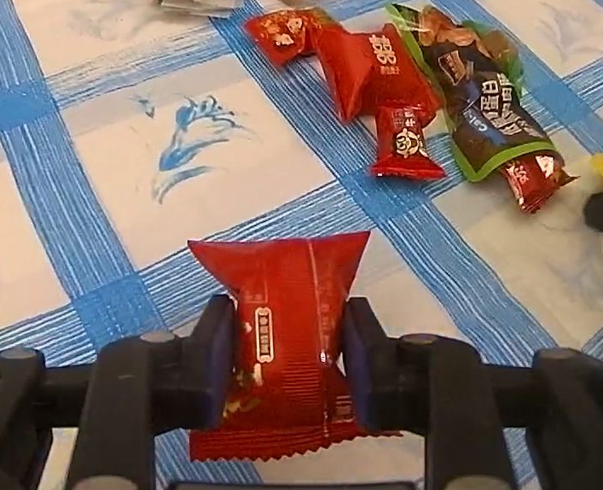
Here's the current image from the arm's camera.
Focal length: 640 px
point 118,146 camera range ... 25 cm
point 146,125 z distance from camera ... 26 cm
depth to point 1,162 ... 24 cm
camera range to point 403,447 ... 20 cm
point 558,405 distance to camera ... 8 cm
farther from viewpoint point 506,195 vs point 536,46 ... point 536,46
